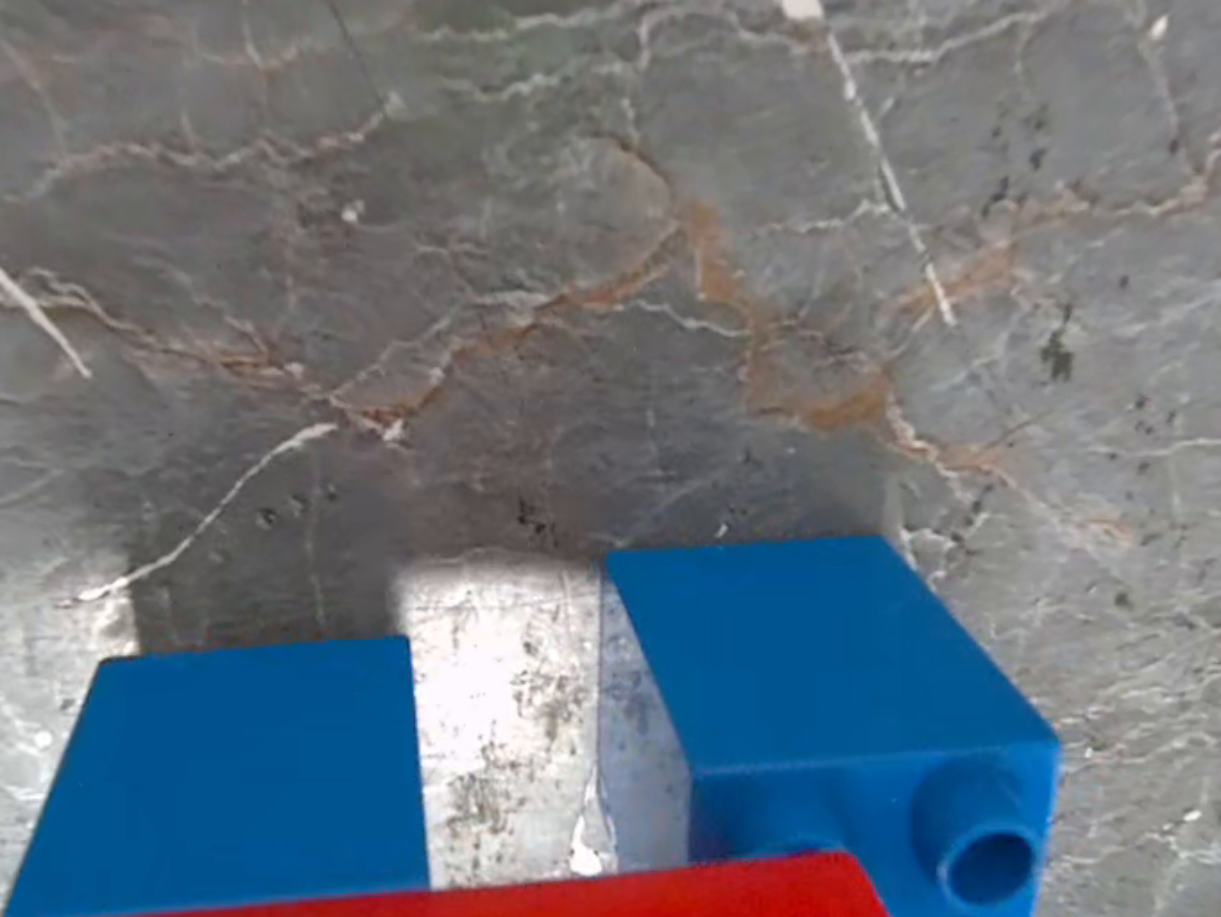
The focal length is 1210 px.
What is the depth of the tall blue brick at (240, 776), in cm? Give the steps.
Physical size ≈ 3.2 cm
Edge pixels: (48, 794), (419, 761)
Size in pixels = √((419 − 48)² + (794 − 761)²) = 372 px
Distance = focal length × physical size ÷ size in pixels = 1210 × 3.2 ÷ 372 = 10.4 cm
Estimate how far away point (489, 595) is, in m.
0.132
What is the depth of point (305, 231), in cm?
11.6
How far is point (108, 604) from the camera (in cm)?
12.8
